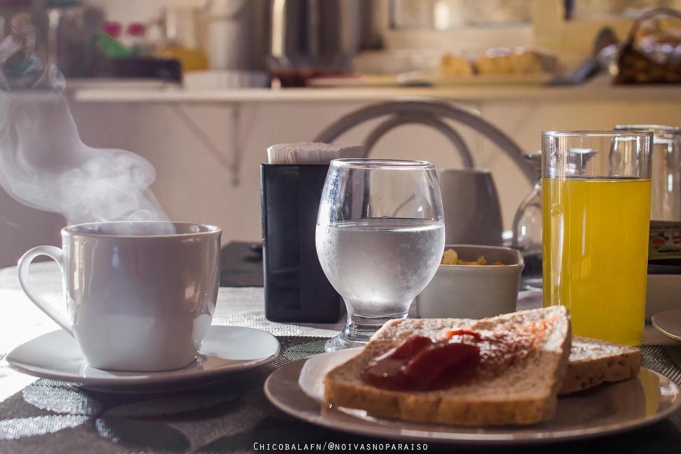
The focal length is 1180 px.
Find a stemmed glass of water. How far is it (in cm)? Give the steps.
Pixel: (379, 239)
Edge pixels: (361, 345), (389, 160)
Span in the image = sqrt((389 - 361)^2 + (345 - 160)^2) = 187 px
True span: about 11.5 cm
Distance = focal length * true span / span in the image = 1180 * 11.5 / 187 = 72.6 cm
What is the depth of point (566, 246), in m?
0.748
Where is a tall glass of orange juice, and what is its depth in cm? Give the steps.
Pixel: (596, 229)
Edge pixels: (592, 131), (605, 339)
Span in the image = sqrt((605 - 592)^2 + (339 - 131)^2) = 208 px
True span: about 13.1 cm
Distance = focal length * true span / span in the image = 1180 * 13.1 / 208 = 74.3 cm
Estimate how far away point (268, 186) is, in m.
0.821
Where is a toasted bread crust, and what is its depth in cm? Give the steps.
Pixel: (467, 398)
Edge pixels: (324, 388), (565, 369)
Span in the image = sqrt((565 - 324)^2 + (388 - 369)^2) = 242 px
True span: about 11.7 cm
Distance = focal length * true span / span in the image = 1180 * 11.7 / 242 = 57.0 cm
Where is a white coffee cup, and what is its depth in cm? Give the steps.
Pixel: (134, 290)
Edge pixels: (19, 283), (216, 296)
Span in the image = sqrt((216 - 19)^2 + (296 - 283)^2) = 197 px
True span: about 10.9 cm
Distance = focal length * true span / span in the image = 1180 * 10.9 / 197 = 65.3 cm
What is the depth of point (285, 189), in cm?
81.8
